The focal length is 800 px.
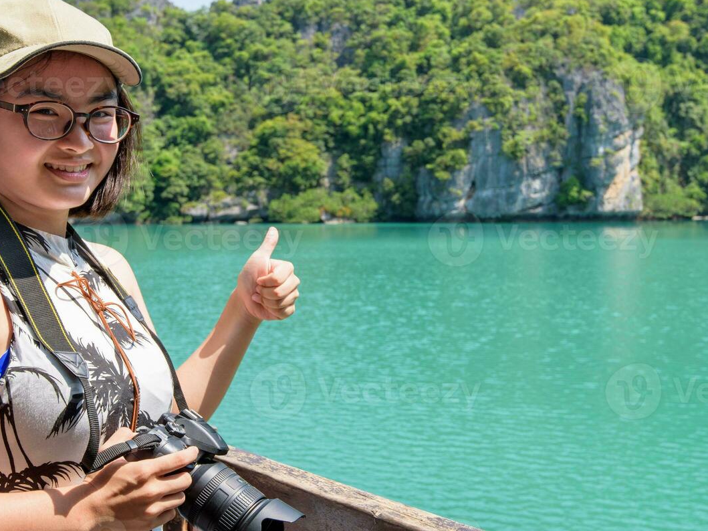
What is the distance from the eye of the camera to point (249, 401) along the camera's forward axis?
10.4m

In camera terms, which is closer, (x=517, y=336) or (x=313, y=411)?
(x=313, y=411)

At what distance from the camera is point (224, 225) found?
54.6 meters

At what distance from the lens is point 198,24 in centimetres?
7191

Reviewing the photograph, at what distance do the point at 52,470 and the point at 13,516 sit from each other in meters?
0.10

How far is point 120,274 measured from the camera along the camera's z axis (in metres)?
1.32

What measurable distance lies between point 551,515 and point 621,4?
212ft

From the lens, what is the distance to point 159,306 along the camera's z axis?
674 inches

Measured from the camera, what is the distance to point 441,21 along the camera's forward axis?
220 feet

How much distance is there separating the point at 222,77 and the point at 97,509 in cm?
6985

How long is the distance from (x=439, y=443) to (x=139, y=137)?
7734 millimetres

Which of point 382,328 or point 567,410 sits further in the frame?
point 382,328

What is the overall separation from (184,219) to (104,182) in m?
54.8

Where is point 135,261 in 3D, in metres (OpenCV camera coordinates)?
(-7.73, -0.15, 27.94)

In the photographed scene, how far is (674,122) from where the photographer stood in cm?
6136

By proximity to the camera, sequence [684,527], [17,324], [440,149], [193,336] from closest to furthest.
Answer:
[17,324] → [684,527] → [193,336] → [440,149]

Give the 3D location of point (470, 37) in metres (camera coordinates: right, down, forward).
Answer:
(8.75, -17.07, 60.10)

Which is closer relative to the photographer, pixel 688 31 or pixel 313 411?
pixel 313 411

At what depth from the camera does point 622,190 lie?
53.5 meters

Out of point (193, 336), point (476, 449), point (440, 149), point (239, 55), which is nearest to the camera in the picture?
point (476, 449)

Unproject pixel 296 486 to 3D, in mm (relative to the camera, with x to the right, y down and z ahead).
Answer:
(-94, 361, 1304)

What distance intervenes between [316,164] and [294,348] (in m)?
44.1

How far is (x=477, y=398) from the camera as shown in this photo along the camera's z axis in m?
10.4
